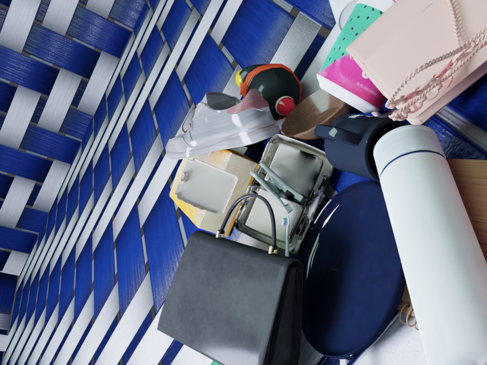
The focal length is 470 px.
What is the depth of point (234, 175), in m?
0.616
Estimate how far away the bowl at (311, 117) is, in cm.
65.7
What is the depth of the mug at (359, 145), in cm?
53.3
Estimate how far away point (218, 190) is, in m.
0.835
